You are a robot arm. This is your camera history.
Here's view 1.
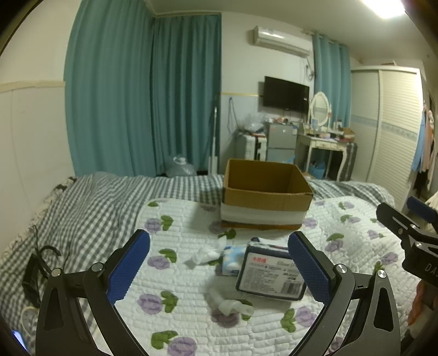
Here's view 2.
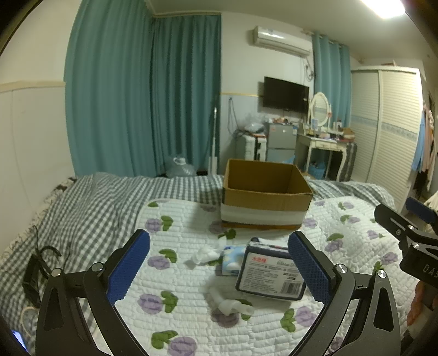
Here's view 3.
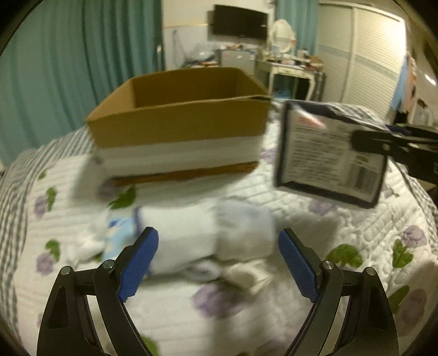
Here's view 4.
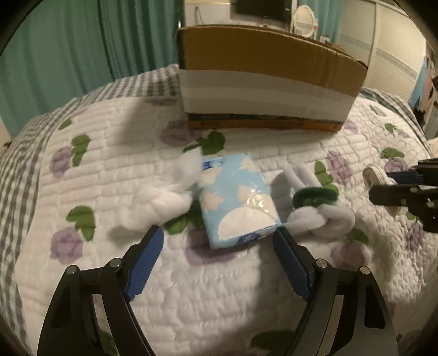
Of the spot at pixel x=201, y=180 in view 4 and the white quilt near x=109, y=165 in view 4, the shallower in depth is the spot at pixel x=201, y=180 in view 4.
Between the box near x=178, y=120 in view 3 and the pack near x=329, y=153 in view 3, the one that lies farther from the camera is the box.
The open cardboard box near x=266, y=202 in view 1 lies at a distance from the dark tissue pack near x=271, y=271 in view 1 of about 164mm.
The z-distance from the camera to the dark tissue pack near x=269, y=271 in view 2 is 231mm.
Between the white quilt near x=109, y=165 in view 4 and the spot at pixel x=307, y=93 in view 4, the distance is 215mm.
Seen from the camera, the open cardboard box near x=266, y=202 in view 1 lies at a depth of 359mm.
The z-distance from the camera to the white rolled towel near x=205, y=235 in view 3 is 134mm.
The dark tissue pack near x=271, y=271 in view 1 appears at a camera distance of 228mm.
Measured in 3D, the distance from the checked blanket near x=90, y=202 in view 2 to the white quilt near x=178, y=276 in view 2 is 347mm.
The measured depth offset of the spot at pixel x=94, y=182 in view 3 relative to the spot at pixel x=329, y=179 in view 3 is 119mm.
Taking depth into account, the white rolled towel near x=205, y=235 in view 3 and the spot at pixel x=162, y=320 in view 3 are 112mm apart.
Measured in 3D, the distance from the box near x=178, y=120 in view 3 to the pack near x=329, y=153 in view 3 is 143mm.
